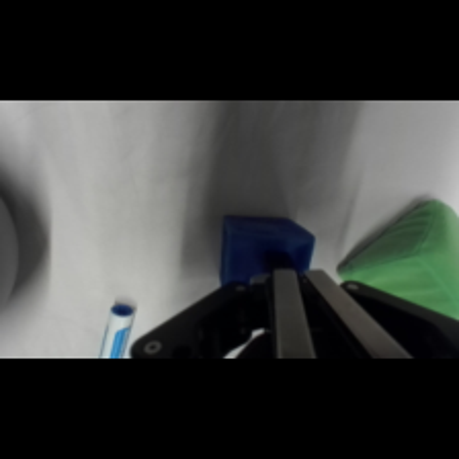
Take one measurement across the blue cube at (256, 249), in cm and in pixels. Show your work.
True size ≈ 5.7 cm
Edges: (222, 249), (312, 249)
Apparent size = 312 - 222 = 90 px
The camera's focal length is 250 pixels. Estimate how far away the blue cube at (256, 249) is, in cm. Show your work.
Depth = focal length * true size / apparent size = 250 * 5.7 / 90 = 15.8 cm
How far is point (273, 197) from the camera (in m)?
0.201
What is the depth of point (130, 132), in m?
0.183
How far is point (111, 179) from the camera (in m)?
0.189
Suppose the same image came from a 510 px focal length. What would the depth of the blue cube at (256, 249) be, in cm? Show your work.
Depth = focal length * true size / apparent size = 510 * 5.7 / 90 = 32.3 cm
